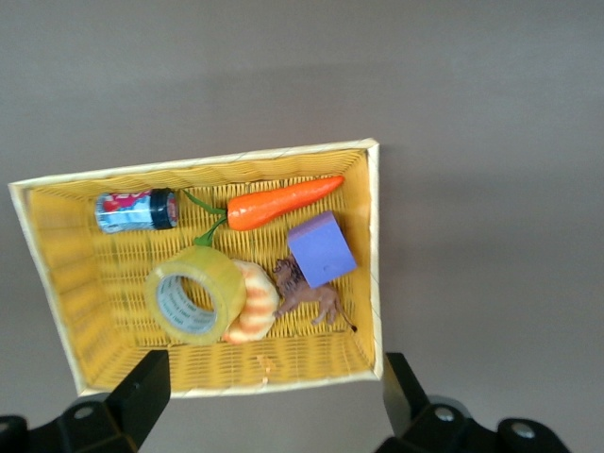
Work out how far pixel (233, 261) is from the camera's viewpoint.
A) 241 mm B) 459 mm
B) 459 mm
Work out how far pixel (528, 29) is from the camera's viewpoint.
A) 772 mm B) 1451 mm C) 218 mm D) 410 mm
D) 410 mm
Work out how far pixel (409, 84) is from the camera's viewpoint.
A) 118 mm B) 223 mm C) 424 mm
C) 424 mm
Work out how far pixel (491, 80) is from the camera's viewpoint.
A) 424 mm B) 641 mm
A) 424 mm
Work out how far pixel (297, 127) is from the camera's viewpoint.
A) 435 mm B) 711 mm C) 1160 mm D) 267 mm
A) 435 mm
